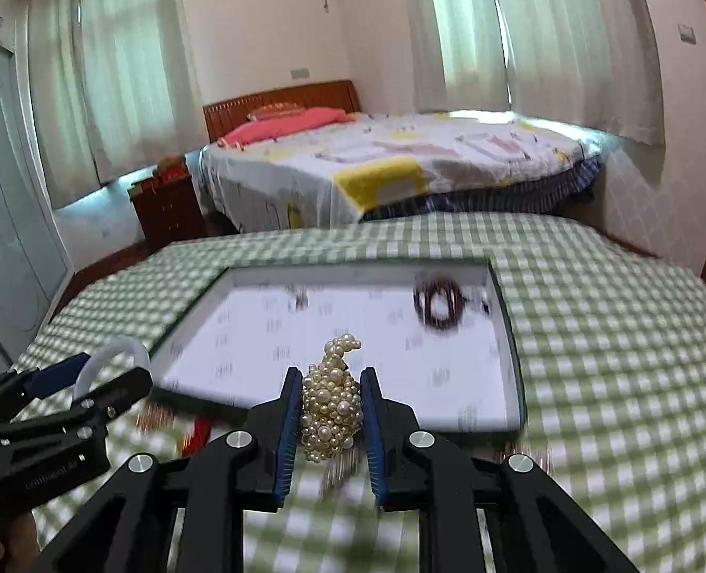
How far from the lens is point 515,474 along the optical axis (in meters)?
0.062

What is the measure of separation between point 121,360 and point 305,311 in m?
0.244

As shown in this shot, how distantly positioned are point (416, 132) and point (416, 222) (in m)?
0.796

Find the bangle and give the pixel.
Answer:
(113, 356)

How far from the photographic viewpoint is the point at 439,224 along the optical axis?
552mm

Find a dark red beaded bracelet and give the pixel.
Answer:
[440, 301]

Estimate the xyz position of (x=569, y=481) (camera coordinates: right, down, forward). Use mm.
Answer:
(151, 130, 155)

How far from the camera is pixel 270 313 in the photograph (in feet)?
1.199

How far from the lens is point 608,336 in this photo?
0.842 feet

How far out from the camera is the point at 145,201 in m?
1.823

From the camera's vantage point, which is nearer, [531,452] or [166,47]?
[531,452]

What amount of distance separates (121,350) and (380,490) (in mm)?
198

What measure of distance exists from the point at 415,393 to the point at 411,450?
0.597ft

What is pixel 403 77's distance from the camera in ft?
6.968

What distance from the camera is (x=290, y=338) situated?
0.324m

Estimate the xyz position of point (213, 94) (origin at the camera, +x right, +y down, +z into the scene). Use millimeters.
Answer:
(-1084, -1558, 2097)

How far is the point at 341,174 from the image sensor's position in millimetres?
637

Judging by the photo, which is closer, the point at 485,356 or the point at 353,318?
the point at 485,356
